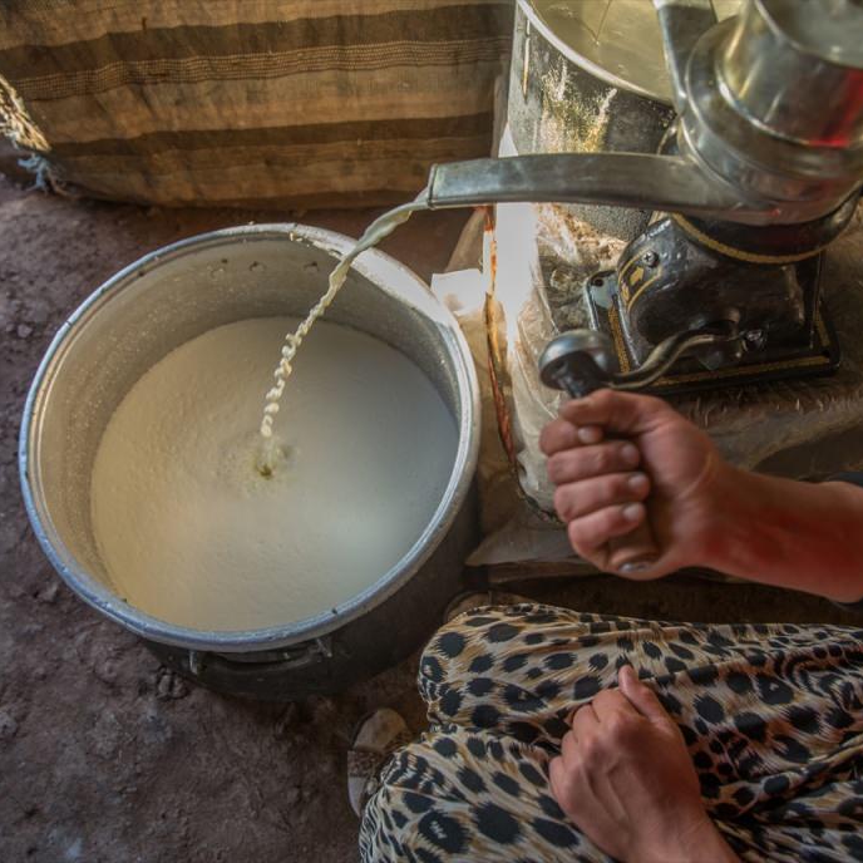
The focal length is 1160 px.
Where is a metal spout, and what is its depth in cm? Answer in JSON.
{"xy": [592, 183], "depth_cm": 74.7}
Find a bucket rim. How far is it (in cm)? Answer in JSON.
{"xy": [319, 621], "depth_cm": 102.1}
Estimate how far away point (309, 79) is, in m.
1.385
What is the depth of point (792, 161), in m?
0.705
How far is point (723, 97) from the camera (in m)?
0.716
